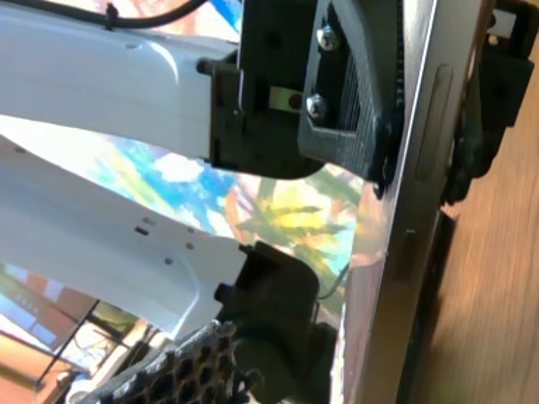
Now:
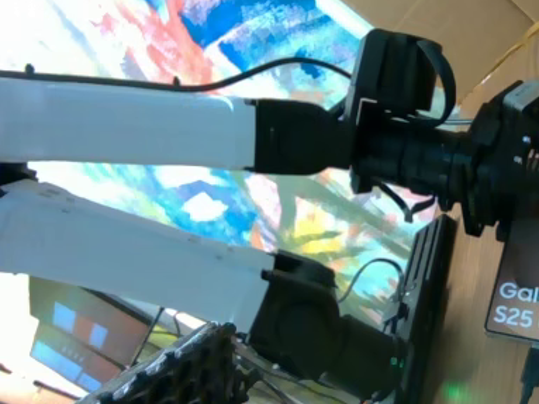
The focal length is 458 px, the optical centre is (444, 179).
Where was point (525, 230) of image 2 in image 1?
moved
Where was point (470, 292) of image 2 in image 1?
[466, 304]
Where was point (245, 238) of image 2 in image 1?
[220, 204]
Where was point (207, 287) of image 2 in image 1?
[157, 286]
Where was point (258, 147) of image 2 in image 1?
moved
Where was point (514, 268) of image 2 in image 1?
moved
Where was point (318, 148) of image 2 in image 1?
moved
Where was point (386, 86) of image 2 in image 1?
moved
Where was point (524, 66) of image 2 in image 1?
out of view
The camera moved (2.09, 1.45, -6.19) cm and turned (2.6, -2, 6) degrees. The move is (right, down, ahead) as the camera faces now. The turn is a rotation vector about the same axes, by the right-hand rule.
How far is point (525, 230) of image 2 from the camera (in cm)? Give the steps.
In image 1: it moved, so can't triangulate
Depth ≈ 34.9 cm
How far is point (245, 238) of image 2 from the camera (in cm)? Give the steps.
In image 1: (220, 204)
Lens distortion: small
Corrected for the turn = (220, 204) rotated by (-2.6, 2, -6) degrees = (243, 247)
Shift in y = 247 - 238 = 9 px, too small to triangulate
Depth ≈ 133.6 cm
